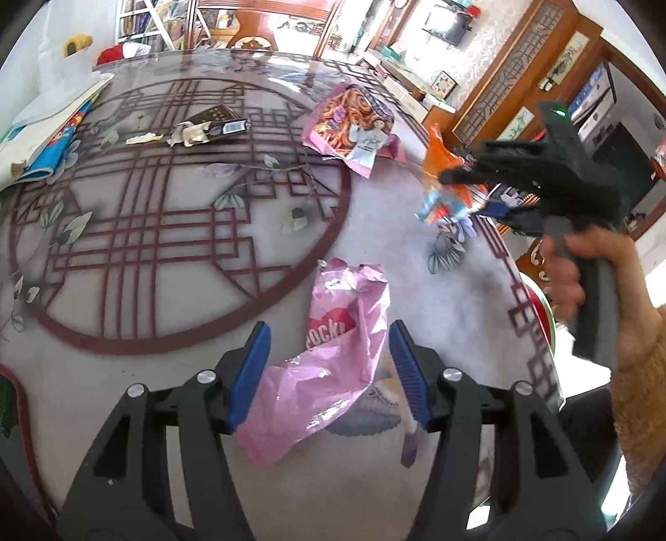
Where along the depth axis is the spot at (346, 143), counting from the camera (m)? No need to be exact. The camera is separated from the spot at (346, 143) by 0.25m.
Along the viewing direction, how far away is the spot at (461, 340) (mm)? Seen from the camera, the spot at (461, 340) lies at a depth of 211mm.
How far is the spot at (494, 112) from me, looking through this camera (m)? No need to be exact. The distance from the camera to the spot at (494, 112) is 1.70m.
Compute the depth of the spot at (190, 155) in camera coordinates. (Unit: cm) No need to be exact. The spot at (190, 155) sits 22cm from the camera.
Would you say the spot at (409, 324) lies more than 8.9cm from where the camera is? yes
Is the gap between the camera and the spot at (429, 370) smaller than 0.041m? no
